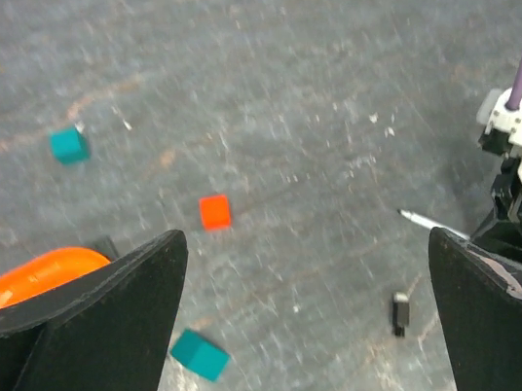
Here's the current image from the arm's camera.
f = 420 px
<question>If every pixel's y were replaced by height minus y, which side would the white pen @ (415,217) land on, right or left?
a) right b) left</question>
<answer>a</answer>
<question>Quick one, camera's view: which side of the white pen @ (415,217) is closer to the gripper, left or right?
a) left b) right</question>
<answer>a</answer>
<question>Turn the image a quarter turn counterclockwise. Which of the teal-and-green block @ (194,351) or the white pen @ (415,217) would then be further left?
a) the teal-and-green block b) the white pen</question>
<answer>b</answer>
